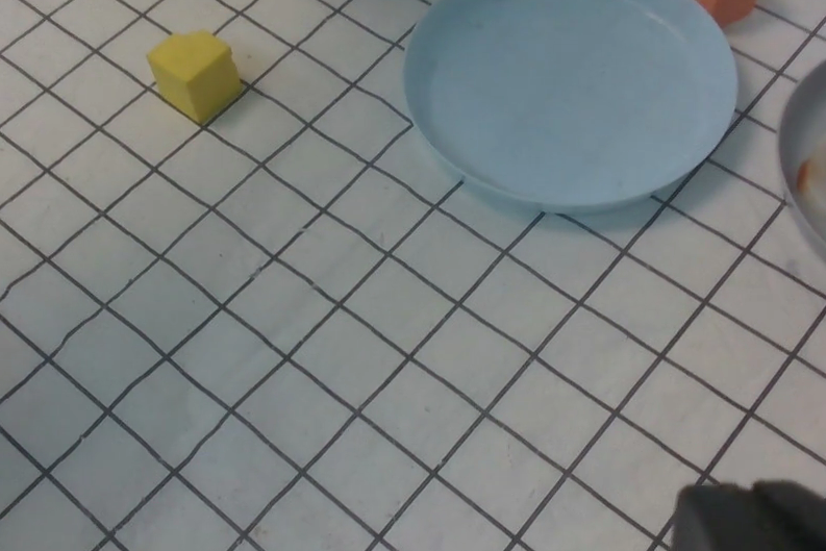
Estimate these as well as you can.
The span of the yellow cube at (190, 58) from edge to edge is 5.1cm.
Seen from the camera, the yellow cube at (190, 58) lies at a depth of 54.4cm.
